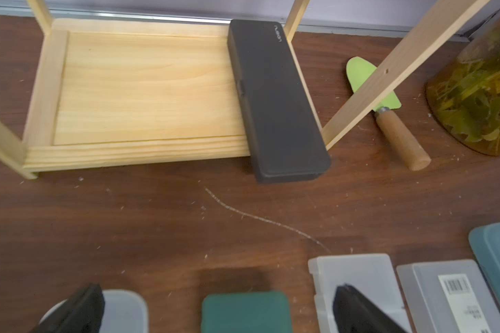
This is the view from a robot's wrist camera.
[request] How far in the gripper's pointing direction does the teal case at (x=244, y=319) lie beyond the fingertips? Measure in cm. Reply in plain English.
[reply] The along-axis distance from the fingertips to the teal case at (x=244, y=319) works out to 4.1 cm.
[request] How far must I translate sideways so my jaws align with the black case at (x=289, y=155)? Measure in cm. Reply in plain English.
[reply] Relative to the jaws, the side-to-side position of the black case at (x=289, y=155) is 6.5 cm right.
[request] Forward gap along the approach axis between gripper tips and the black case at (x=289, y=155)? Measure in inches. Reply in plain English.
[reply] Ignoring sideways offset, the black case at (x=289, y=155) is ahead of the fingertips along the approach axis by 5.1 in.
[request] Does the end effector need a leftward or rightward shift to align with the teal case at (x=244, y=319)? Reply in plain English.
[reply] To grasp the teal case at (x=244, y=319), the jaws have to slide right.
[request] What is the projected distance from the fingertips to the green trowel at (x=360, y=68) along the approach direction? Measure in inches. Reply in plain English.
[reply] The forward offset of the green trowel at (x=360, y=68) from the gripper's fingertips along the approach axis is 11.8 in.
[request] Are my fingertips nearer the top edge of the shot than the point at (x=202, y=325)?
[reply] Yes.
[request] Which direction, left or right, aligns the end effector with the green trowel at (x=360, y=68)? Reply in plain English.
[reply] Relative to the end effector, the green trowel at (x=360, y=68) falls on the right.
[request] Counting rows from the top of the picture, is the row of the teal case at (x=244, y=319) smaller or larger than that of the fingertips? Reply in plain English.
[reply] The row number is larger for the teal case at (x=244, y=319).
